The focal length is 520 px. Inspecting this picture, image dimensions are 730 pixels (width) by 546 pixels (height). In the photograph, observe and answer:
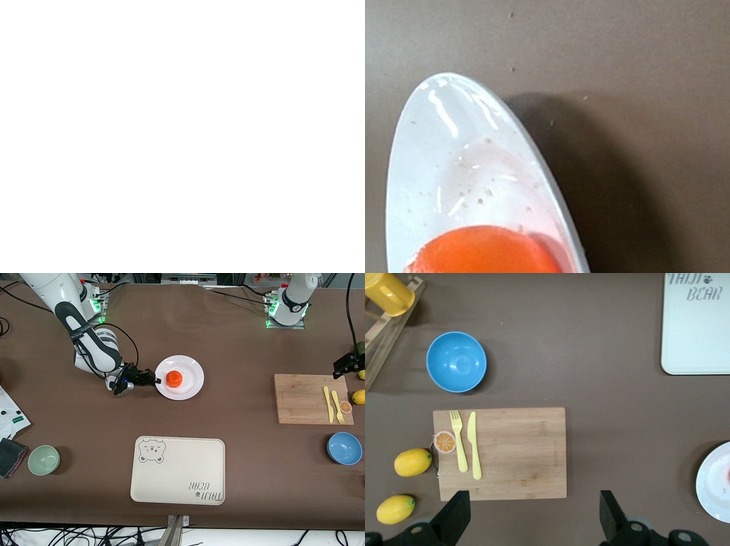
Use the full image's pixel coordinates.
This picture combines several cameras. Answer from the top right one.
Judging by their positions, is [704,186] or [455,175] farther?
[455,175]

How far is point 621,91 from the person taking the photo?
18.4cm

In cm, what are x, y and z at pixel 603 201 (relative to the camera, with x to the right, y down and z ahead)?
(2.2, 2.5, 19.7)

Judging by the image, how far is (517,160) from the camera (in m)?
0.222

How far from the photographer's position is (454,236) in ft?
0.642

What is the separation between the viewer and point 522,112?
247 millimetres

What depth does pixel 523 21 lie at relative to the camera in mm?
240

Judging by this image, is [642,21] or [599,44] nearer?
[642,21]

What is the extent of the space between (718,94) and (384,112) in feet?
1.150

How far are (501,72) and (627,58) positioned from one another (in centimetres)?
9.7

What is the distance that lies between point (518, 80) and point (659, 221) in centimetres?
10.7

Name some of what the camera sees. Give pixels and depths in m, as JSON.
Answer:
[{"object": "plate", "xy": [450, 163], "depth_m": 0.271}]

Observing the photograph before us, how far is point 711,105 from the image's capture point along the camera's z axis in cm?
14.9

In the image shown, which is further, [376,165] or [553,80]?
[376,165]

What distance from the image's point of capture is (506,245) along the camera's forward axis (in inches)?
7.45

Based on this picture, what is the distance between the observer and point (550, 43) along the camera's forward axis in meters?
0.222

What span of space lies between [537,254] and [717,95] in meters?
0.088

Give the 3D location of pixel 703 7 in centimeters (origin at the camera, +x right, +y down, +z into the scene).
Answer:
(4.6, -3.8, 14.9)
